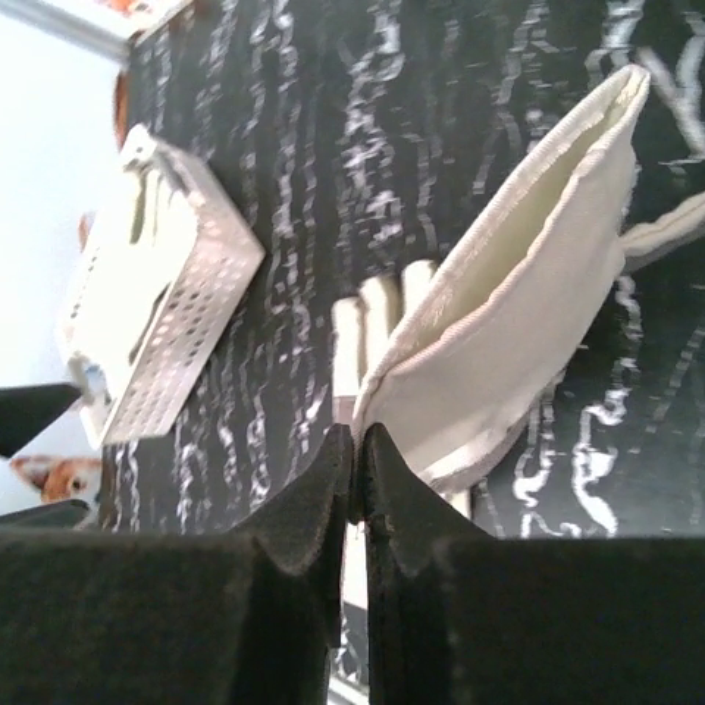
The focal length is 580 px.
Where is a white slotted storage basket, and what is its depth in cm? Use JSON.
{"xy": [140, 294], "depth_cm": 65.2}
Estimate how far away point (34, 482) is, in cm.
81.4
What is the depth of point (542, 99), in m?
0.370
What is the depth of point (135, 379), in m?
0.585
